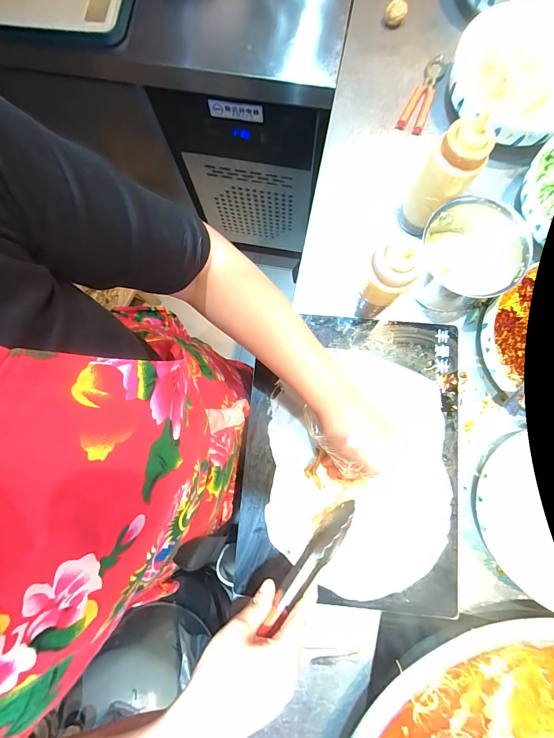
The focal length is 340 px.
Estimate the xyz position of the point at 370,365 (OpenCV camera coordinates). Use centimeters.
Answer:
(13.9, -0.6, 49.8)

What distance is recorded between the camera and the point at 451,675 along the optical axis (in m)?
0.419

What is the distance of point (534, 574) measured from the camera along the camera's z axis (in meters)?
0.432

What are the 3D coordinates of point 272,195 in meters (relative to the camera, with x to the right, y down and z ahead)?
(-0.014, -0.484, 0.940)

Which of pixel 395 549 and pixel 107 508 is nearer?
pixel 107 508

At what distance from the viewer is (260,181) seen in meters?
0.896

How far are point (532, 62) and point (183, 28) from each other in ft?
2.040

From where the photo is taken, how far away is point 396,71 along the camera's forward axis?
1.970 ft

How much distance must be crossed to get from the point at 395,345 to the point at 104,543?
43.8 cm

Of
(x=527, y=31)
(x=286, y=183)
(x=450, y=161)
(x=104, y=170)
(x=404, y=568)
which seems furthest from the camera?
(x=286, y=183)

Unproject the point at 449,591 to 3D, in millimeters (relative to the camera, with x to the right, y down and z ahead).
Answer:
(230, 297, 448)

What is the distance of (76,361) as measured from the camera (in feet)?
0.563

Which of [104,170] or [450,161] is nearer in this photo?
[104,170]

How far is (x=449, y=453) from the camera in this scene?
475mm

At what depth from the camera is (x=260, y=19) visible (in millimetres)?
633

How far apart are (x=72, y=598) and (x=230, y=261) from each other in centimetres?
27.9

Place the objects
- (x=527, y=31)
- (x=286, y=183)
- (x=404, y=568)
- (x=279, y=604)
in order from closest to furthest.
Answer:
(x=279, y=604) < (x=404, y=568) < (x=527, y=31) < (x=286, y=183)

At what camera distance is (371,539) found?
1.523 feet

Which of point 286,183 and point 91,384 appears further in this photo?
point 286,183

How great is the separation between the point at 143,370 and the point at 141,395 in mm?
16

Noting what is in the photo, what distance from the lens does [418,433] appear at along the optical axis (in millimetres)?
478

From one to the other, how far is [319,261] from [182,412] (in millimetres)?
531

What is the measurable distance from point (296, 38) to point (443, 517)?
0.833 metres
